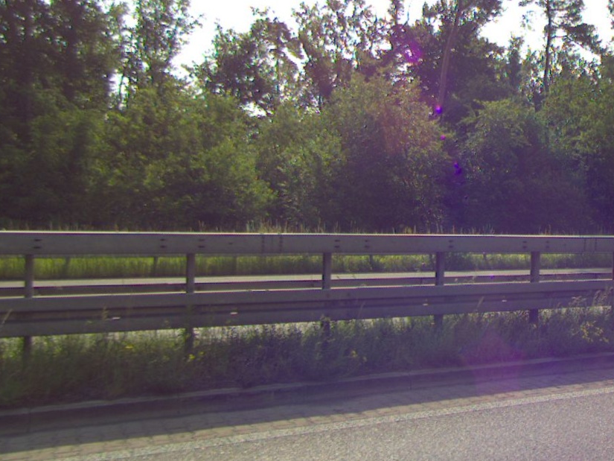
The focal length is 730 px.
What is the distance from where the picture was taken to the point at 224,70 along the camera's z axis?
221ft

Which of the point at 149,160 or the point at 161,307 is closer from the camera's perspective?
the point at 161,307

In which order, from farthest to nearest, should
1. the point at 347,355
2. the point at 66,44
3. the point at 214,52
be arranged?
the point at 214,52
the point at 66,44
the point at 347,355

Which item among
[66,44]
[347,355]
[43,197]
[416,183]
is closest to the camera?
[347,355]

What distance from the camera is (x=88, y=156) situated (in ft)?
108

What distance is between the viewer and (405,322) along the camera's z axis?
8135 mm

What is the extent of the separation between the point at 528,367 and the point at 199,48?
63990 mm

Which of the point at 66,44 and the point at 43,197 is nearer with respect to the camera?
the point at 43,197

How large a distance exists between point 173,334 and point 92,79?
44732 millimetres

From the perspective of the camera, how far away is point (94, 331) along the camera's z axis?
6.38 meters

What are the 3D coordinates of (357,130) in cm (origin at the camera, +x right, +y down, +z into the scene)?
(258, -483, 3735)

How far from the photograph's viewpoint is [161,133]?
126 feet

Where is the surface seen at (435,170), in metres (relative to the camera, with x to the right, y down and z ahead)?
(6.17, -2.83, 35.25)

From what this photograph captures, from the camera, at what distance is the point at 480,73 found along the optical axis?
44649mm

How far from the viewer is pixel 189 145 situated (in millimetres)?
34864

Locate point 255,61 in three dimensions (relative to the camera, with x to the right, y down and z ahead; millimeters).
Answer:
(-4272, -14408, 67511)

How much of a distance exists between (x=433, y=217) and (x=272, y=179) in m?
8.10

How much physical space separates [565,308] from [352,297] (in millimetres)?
2683

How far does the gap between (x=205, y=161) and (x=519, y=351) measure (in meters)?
29.1

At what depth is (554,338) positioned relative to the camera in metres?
7.39

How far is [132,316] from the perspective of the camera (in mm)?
6879

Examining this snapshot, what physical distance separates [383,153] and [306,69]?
23.7 m

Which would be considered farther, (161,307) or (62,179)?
(62,179)
